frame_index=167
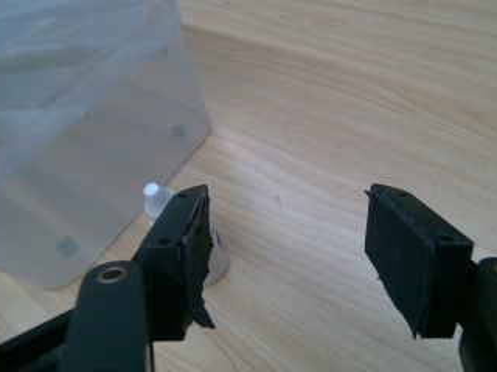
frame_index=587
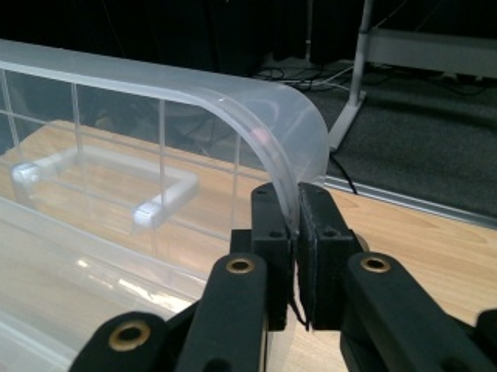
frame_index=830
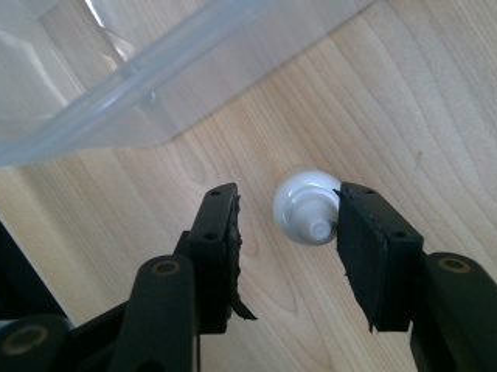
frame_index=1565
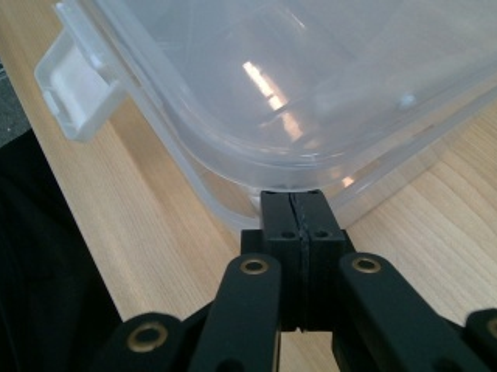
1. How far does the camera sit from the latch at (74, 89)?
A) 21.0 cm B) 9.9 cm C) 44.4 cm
A
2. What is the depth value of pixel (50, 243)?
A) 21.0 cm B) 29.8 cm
B
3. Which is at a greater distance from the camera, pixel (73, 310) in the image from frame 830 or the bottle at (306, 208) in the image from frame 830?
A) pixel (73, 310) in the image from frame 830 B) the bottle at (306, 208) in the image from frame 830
A
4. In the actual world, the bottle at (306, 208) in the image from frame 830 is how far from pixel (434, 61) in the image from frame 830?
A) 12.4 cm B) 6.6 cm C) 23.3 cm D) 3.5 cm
A
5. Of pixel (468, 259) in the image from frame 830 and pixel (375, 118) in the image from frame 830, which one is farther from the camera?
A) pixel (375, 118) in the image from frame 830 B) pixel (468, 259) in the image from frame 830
A
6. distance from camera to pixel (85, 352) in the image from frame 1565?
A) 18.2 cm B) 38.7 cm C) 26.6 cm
C
